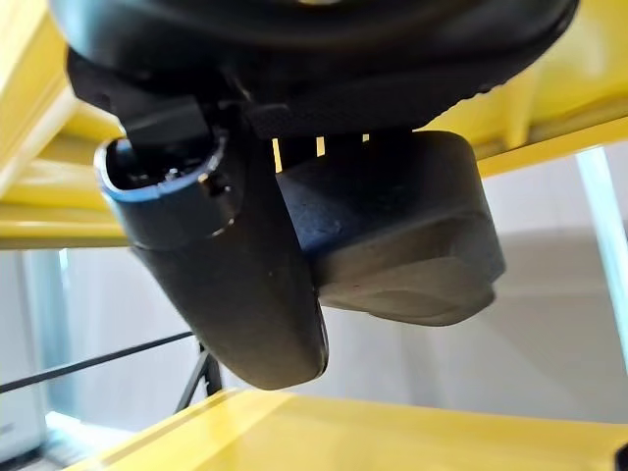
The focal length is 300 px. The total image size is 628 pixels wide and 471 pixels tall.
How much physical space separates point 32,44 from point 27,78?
0.023 m

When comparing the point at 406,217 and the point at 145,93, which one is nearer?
the point at 145,93

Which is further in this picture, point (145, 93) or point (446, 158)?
point (446, 158)

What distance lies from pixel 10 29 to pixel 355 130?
18.3cm

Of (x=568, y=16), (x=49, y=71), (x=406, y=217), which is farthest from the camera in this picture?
(x=49, y=71)

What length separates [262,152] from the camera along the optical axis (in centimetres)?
6.8

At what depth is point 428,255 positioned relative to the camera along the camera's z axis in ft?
0.265

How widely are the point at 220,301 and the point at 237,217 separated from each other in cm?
2.3

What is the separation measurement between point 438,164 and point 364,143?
0.022m

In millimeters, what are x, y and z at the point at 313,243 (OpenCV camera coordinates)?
(0, 0, 84)

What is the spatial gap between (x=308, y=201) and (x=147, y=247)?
0.045m

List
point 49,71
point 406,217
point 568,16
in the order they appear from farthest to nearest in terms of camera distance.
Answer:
point 49,71 → point 406,217 → point 568,16

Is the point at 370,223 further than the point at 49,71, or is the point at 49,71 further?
the point at 49,71

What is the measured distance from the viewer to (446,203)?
0.078 m

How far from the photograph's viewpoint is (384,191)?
0.083m

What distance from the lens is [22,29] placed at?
13.4 centimetres

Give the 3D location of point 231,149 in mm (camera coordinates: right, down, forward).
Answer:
(-17, -20, 62)

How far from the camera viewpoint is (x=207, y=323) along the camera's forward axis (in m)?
0.076

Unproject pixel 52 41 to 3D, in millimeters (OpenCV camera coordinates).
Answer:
(-124, -96, 138)

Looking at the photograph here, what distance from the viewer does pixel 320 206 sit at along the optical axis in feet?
0.291

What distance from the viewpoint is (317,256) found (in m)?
0.083

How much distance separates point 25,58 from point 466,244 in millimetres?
213

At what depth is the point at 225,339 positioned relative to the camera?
80 mm
